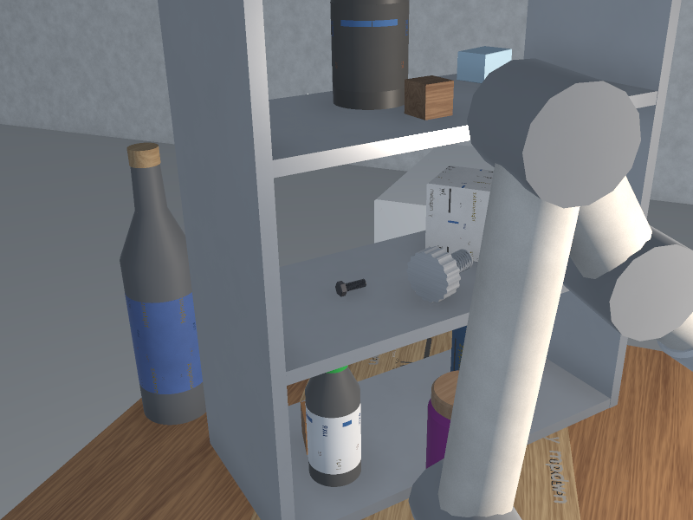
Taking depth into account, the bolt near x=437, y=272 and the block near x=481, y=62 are 0.217 m apart.
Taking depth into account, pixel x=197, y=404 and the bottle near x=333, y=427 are 0.211 m apart.
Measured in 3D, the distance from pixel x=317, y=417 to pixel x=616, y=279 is 0.309 m.
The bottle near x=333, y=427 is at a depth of 0.664 m.
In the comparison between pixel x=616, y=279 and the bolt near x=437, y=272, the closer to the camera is pixel x=616, y=279.
